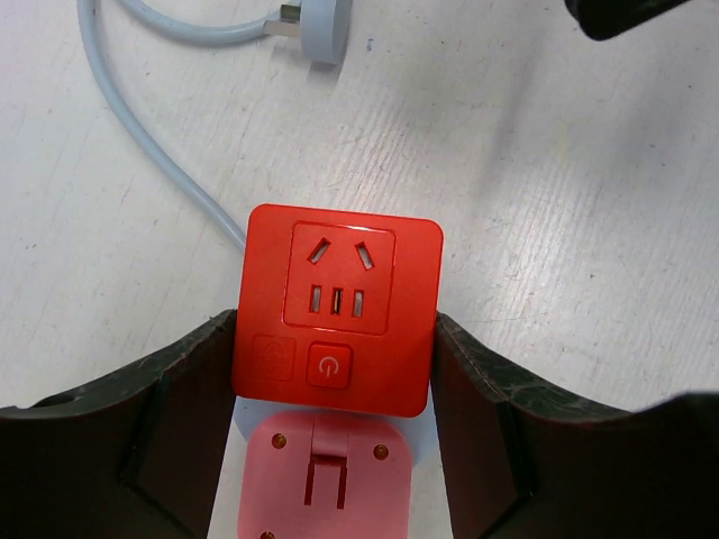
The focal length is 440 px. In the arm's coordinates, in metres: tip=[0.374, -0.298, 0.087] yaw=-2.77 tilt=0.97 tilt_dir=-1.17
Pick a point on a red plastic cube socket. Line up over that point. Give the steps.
Red plastic cube socket: pixel (340, 285)
Going straight down, the gripper lands at: (335, 323)
Gap right in the image ≈ 0.003 m
Gap up in the image ≈ 0.012 m
Image right, in the arm's axes = (cos(yaw), sin(yaw)) = (cos(-2.77), sin(-2.77)) = (-0.932, -0.363)
Image up, in the arm's axes = (-sin(yaw), cos(yaw)) = (0.363, -0.932)
Move = gap right × image right + gap up × image up = 0.003 × (-0.932, -0.363) + 0.012 × (0.363, -0.932) = (0.002, -0.012) m
New position = tip + move = (0.374, -0.298) + (0.002, -0.012) = (0.376, -0.310) m
Distance to move = √(0.002² + (-0.012)²) = 0.012 m
Lined up already (within 0.02 m)? 0.012 < 0.02, so yes
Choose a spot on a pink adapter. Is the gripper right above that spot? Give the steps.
Pink adapter: pixel (328, 476)
Going straight down, the gripper lands at: (335, 323)
Gap right in the image ≈ -0.005 m
Gap up in the image ≈ -0.059 m
Image right, in the arm's axes = (cos(yaw), sin(yaw)) = (cos(-2.77), sin(-2.77)) = (-0.932, -0.363)
Image up, in the arm's axes = (-sin(yaw), cos(yaw)) = (0.363, -0.932)
Move = gap right × image right + gap up × image up = -0.005 × (-0.932, -0.363) + (-0.059) × (0.363, -0.932) = (-0.017, 0.057) m
New position = tip + move = (0.374, -0.298) + (-0.017, 0.057) = (0.357, -0.241) m
Distance to move = √((-0.017)² + 0.057²) = 0.059 m
Lined up (within 0.02 m)? 0.059 ≥ 0.02, so no
